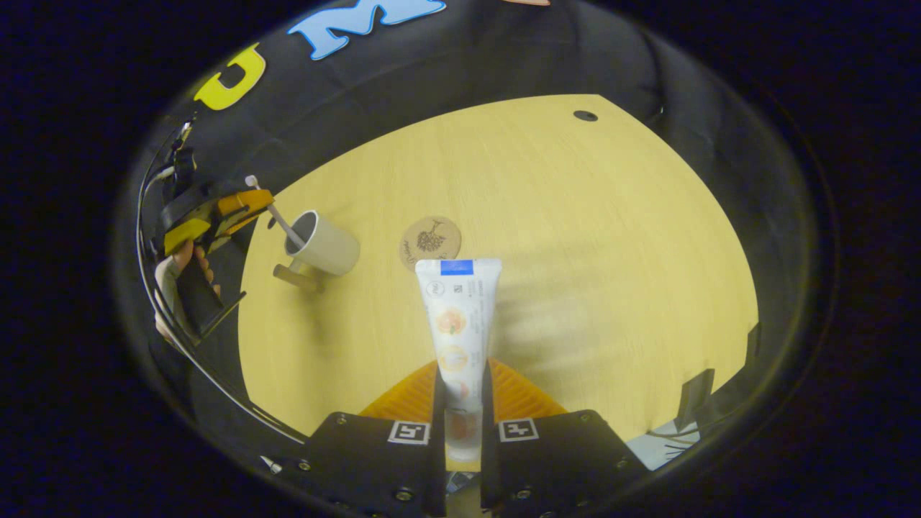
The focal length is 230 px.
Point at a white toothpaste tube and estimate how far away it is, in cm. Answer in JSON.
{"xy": [458, 283], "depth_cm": 10.3}
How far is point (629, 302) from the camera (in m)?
0.220
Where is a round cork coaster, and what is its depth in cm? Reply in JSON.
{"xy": [429, 242], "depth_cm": 33.1}
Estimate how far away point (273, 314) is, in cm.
37.7
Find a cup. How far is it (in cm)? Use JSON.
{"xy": [331, 249], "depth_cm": 30.3}
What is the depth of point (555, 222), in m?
0.289
